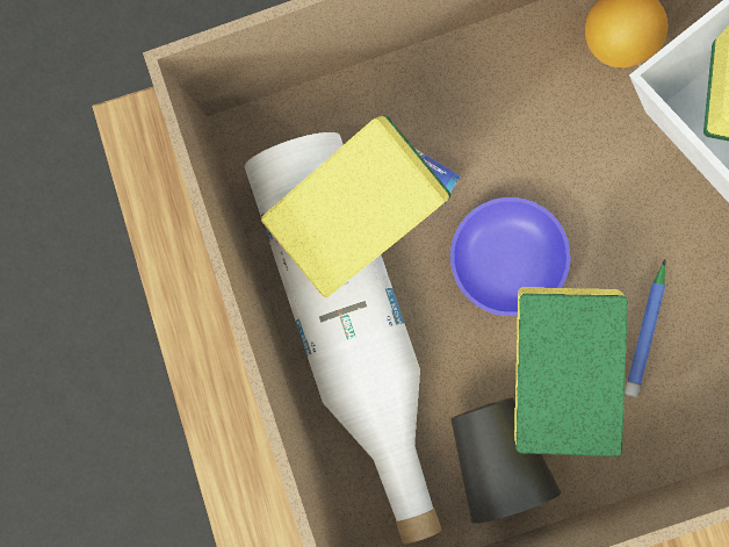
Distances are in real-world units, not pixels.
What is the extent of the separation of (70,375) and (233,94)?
0.884m

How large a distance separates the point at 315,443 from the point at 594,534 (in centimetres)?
23.2

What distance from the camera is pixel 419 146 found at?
914 millimetres

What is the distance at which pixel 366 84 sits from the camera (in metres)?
0.922

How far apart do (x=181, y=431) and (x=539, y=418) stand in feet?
3.094

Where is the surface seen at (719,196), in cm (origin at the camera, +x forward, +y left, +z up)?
(89.6, -27.2, 5.9)

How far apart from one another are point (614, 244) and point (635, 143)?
8.1cm

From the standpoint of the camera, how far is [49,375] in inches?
65.70

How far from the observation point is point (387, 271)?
0.907 m

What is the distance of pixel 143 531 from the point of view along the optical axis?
1.640 metres

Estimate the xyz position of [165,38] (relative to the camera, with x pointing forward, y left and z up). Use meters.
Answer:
(1.703, 0.290, 0.342)

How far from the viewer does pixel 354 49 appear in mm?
883

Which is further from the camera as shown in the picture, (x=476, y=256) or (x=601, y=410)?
(x=476, y=256)

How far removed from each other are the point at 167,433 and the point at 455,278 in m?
0.871

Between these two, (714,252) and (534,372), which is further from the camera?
(714,252)

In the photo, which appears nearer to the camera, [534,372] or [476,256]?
[534,372]

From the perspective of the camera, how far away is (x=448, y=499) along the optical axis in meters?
0.889

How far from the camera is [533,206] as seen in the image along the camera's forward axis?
0.885 meters

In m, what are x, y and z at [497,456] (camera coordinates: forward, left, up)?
(0.827, -0.094, -0.130)

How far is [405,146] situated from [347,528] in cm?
30.4

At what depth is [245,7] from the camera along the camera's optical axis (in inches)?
66.90
